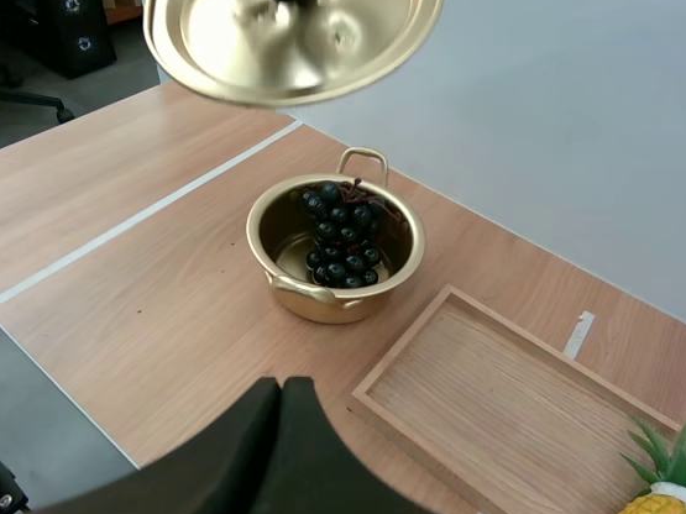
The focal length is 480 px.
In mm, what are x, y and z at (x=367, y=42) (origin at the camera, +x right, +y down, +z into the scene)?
(13, -115, 259)

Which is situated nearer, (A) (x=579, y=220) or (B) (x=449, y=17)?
(B) (x=449, y=17)

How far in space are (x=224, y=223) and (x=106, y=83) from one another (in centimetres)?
187.2

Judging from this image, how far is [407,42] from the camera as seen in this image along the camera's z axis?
9.73 inches

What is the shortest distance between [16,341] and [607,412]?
1.708 feet

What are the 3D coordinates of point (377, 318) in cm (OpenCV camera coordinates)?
(3.4, 6.0, 47.1)

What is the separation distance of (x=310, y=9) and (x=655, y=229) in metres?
0.400

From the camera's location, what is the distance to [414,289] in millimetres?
501

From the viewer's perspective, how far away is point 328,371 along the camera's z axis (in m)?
0.425

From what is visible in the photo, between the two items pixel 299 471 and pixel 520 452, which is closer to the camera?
pixel 299 471

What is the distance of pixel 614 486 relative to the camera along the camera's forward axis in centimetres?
37.0

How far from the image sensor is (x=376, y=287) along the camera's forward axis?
0.404 meters

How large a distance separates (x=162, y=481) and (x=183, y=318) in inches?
15.90

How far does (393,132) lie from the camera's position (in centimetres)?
60.8

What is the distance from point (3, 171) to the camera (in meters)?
0.562

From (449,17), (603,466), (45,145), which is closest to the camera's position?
(603,466)

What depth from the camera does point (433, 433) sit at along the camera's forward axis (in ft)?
1.263

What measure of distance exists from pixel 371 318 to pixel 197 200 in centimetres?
25.2

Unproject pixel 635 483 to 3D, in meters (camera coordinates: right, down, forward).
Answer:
(0.231, 0.180, 0.373)

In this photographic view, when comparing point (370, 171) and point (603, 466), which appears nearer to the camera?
point (603, 466)

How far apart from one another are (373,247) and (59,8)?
79.23 inches

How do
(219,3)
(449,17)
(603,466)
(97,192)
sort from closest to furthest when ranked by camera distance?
(219,3) < (603,466) < (449,17) < (97,192)

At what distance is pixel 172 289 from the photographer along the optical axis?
0.467 metres
